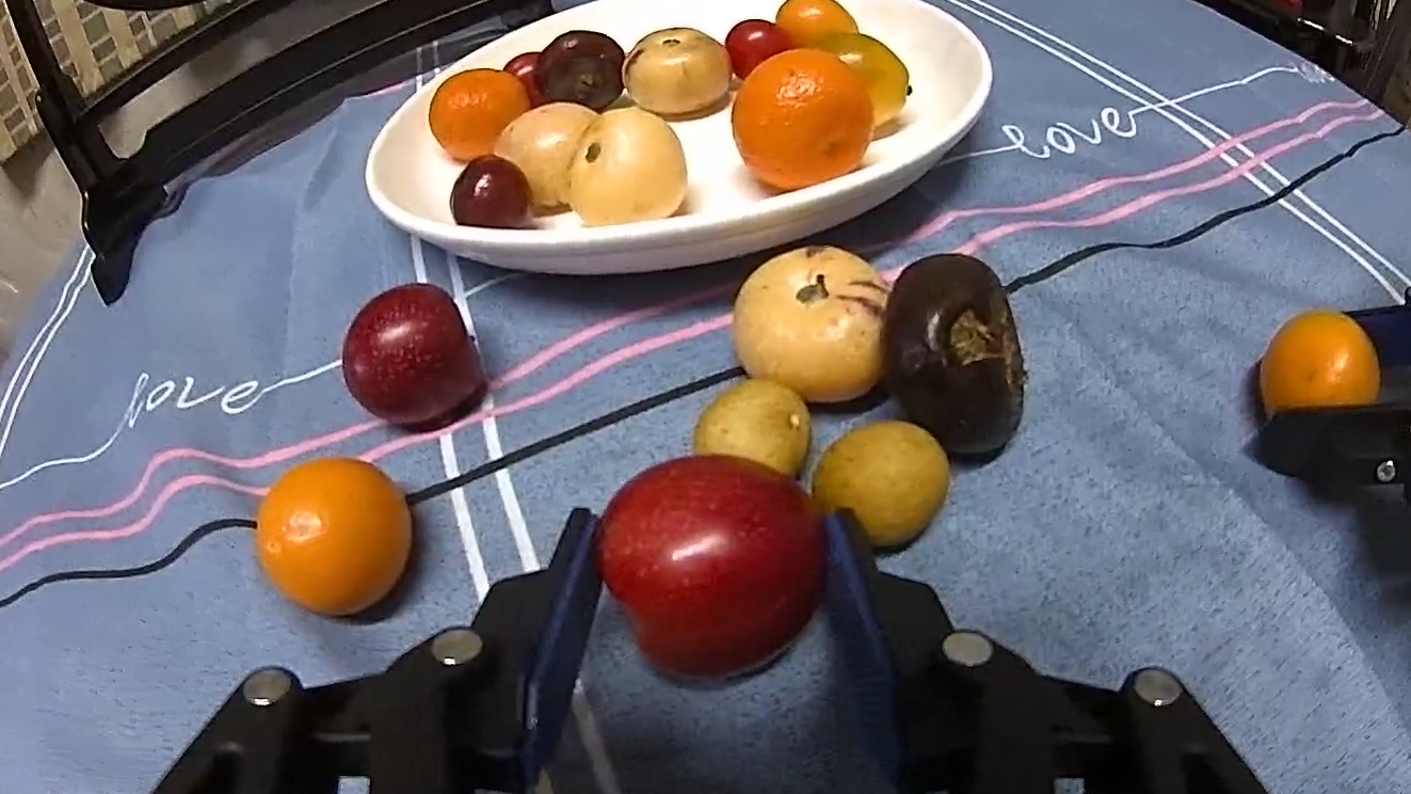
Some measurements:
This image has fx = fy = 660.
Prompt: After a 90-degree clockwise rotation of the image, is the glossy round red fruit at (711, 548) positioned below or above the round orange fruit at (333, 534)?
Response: Below.

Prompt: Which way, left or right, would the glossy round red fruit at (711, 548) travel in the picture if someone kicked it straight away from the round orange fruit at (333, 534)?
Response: Right.

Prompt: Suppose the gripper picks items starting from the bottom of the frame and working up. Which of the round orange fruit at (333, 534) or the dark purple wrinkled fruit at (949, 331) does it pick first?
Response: The round orange fruit.

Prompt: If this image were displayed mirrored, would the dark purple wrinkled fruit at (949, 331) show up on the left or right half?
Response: Left.

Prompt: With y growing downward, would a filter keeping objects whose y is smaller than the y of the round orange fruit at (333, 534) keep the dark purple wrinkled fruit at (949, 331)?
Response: Yes.

